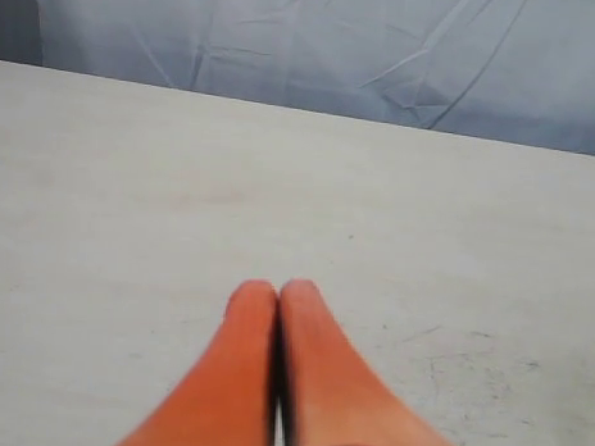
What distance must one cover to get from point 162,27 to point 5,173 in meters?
0.304

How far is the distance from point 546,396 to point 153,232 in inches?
10.98

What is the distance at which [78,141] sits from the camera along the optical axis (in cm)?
55.5

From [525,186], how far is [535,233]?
0.086 metres

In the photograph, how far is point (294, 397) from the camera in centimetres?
8.8

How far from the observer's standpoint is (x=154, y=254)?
44.3 centimetres

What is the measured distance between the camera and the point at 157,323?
39.0 cm

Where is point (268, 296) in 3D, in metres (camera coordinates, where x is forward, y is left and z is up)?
(0.110, 0.005, -0.013)

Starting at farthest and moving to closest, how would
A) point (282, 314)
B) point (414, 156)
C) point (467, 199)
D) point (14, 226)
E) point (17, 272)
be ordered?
1. point (414, 156)
2. point (467, 199)
3. point (14, 226)
4. point (17, 272)
5. point (282, 314)

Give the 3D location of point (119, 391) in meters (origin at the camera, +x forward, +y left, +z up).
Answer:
(0.346, 0.095, -0.090)

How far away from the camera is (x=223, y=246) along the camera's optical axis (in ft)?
1.519

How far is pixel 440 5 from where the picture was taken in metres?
0.685

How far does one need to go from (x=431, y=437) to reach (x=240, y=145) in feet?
1.765

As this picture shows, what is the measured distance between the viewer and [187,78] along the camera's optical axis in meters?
0.757

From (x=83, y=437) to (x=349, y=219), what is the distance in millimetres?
272

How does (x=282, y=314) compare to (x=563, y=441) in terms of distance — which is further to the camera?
(x=563, y=441)

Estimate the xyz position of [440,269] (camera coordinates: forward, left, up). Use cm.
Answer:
(48.6, -10.7, -3.4)

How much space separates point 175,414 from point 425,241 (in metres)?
0.453

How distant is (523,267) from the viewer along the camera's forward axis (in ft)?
1.668

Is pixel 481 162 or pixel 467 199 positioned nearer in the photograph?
pixel 467 199

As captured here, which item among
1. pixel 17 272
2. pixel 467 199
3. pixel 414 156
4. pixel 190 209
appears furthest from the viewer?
pixel 414 156

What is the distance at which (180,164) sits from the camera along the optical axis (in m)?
0.550

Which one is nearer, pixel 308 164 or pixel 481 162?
pixel 308 164
